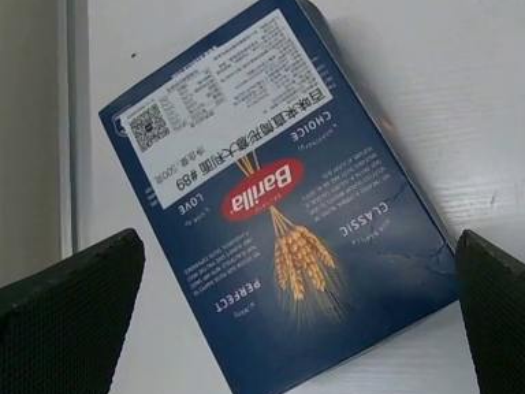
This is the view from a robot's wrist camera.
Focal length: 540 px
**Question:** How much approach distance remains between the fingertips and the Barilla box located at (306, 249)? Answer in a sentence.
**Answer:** The gripper's remaining advance to be level with the Barilla box located at (306, 249) is 6.3 cm.

